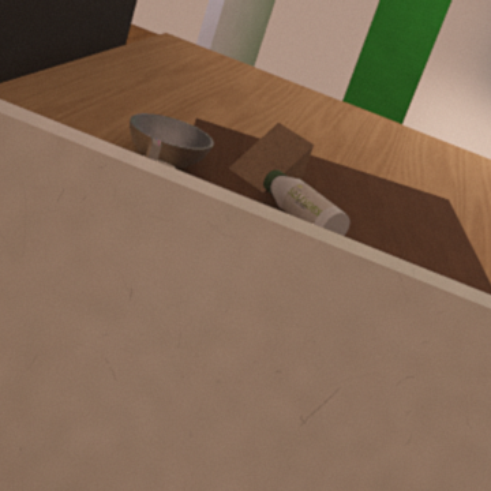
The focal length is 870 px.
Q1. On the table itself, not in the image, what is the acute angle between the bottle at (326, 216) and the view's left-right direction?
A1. 55 degrees

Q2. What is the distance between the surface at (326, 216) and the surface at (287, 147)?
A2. 0.172 m

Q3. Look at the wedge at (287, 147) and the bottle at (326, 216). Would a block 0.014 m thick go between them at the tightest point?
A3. no

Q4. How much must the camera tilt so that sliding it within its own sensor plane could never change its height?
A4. 67 degrees

